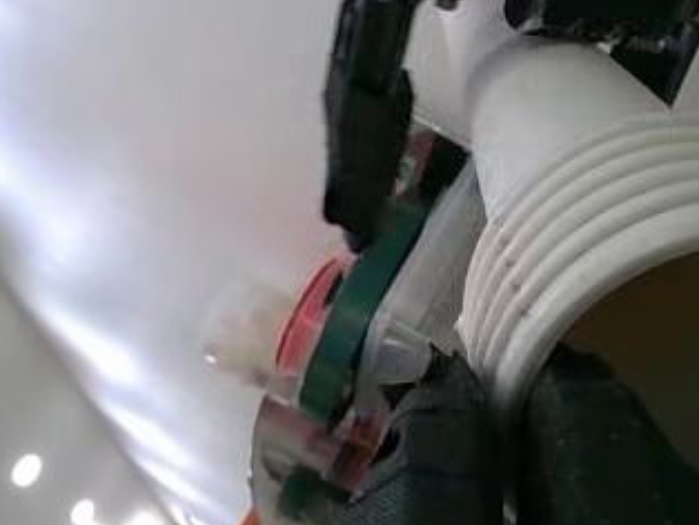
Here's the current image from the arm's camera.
[request] So how far away from us is the spot at (542, 34) in this picture? Tell me briefly.
[reply] The depth of the spot at (542, 34) is 7.3 inches.
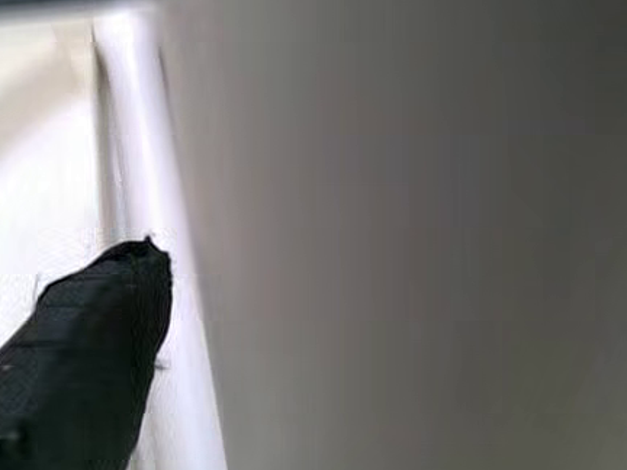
[request] So how far away from us is the spot at (111, 187) in this picture? Tell me briefly.
[reply] The depth of the spot at (111, 187) is 10.6 inches.
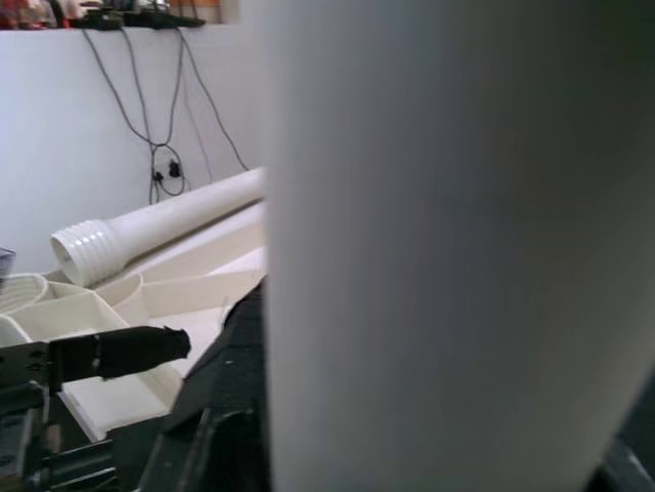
[request] So how far away from us is the spot at (579, 384) in this picture? Tell me briefly.
[reply] The depth of the spot at (579, 384) is 2.2 inches.
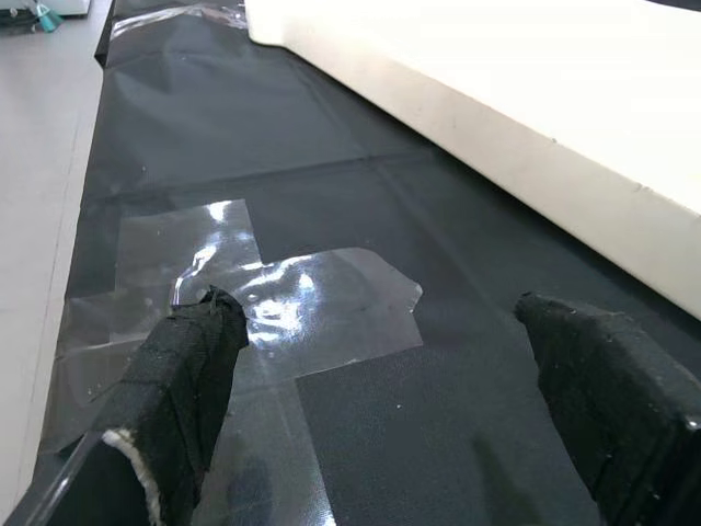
[request] So how far away from us is the spot at (156, 368) in this picture? Tell me briefly.
[reply] The depth of the spot at (156, 368) is 2.7 inches.
